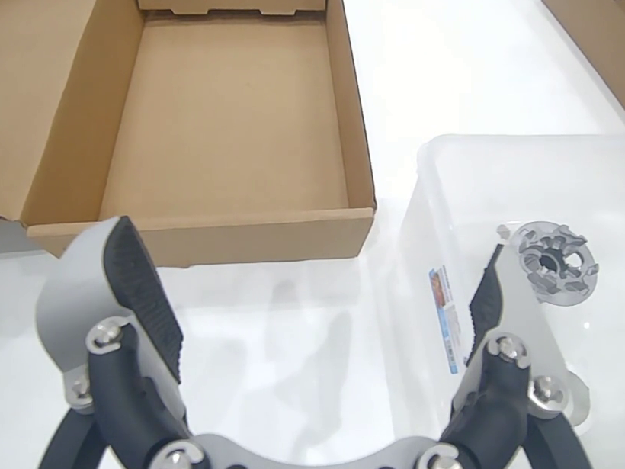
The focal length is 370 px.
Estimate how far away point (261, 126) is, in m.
0.340
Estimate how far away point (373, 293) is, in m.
0.274
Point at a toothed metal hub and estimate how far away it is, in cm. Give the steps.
Location: (550, 269)
Endpoints: (538, 222), (577, 304)
Size in pixels = √((577 - 538)² + (304 - 222)²) = 91 px
Actual size ≈ 5.7 cm
Distance from the camera = focal length · actual size / size in pixels = 370 · 5.7 / 91 = 23.2 cm
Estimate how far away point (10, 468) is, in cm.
22.2
